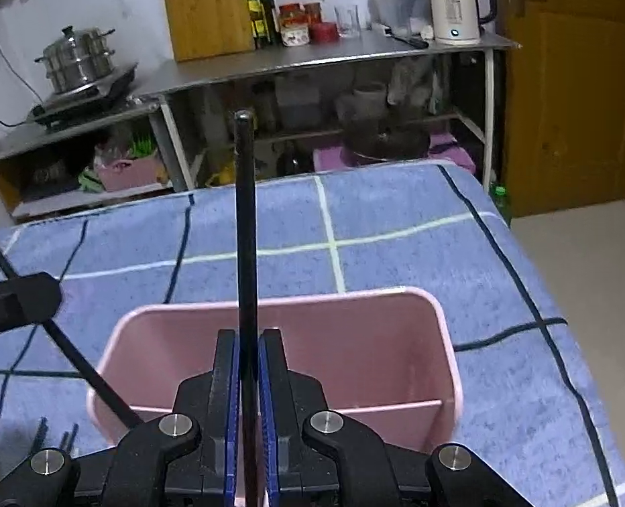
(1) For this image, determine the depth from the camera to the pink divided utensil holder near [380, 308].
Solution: 183 millimetres.
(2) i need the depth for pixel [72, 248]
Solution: 492 millimetres.
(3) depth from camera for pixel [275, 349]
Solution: 109 millimetres.
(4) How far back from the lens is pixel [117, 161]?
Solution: 1191 millimetres.
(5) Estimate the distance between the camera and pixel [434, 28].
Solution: 1075 millimetres.
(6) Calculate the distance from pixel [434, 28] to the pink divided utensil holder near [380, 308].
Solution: 1184 millimetres.
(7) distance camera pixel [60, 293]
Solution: 140 millimetres.
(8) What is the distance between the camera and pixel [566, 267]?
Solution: 1299 millimetres.
